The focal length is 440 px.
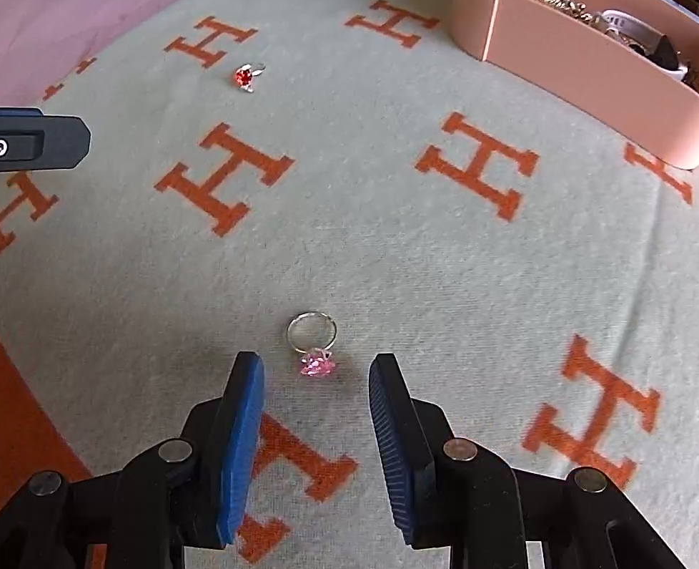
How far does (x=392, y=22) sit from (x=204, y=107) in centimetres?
12.8

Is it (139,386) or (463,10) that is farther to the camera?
(463,10)

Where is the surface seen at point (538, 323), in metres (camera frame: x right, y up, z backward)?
(0.068, -0.014, -0.147)

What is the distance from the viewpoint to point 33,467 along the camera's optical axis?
119 millimetres

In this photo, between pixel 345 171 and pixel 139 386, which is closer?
pixel 139 386

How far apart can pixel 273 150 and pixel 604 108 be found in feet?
0.565

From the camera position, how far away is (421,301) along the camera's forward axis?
151 mm

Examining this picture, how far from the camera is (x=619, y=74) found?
0.553ft

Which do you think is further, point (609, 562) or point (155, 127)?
point (155, 127)

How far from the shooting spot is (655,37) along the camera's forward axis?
0.196 meters

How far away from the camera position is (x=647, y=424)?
12.8cm

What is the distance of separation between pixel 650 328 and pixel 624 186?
72 mm

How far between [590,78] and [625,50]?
0.028 m

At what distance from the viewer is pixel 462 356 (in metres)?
0.142

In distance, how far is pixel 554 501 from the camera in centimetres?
7.3

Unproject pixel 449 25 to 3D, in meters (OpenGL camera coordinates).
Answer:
(0.064, 0.155, -0.227)

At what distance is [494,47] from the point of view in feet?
0.673
